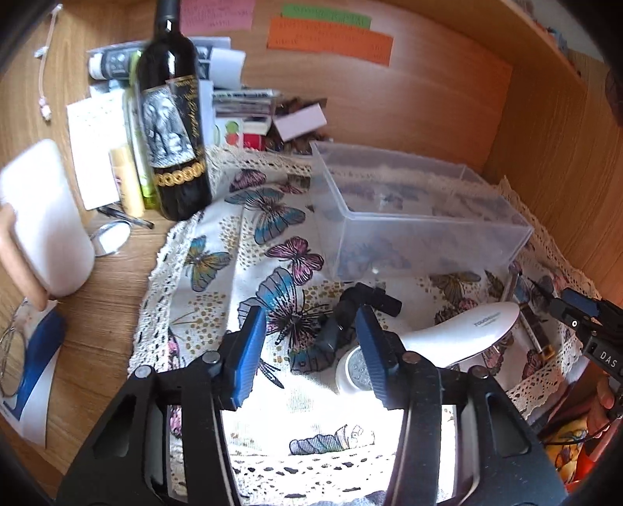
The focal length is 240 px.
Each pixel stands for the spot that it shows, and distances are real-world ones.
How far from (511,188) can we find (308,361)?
1.781 ft

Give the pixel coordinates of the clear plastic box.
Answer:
(409, 217)

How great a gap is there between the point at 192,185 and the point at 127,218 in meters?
0.11

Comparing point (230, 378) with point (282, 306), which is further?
point (282, 306)

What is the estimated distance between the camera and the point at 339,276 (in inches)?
8.10

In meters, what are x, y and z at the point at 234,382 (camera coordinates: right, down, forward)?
(-0.025, 0.043, 0.067)

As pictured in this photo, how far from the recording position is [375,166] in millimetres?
340

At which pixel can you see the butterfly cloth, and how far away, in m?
(218, 265), 0.203 m

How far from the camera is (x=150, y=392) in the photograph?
2.12 inches

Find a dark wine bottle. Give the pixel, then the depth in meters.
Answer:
[173,116], 0.175 meters

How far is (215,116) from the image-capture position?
0.788 ft

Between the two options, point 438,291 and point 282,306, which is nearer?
point 282,306

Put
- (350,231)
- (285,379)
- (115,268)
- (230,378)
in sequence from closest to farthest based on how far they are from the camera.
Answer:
(230,378) → (285,379) → (350,231) → (115,268)

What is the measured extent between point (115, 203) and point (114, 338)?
226mm

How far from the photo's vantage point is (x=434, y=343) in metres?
0.12

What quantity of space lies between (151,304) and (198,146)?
169 mm

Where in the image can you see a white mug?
[42,222]

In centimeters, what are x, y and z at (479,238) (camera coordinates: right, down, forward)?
(16.8, -1.3, 19.7)

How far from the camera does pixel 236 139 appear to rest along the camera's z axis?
276mm

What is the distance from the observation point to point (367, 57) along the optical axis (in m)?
0.30

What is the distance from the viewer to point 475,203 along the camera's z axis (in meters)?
0.38
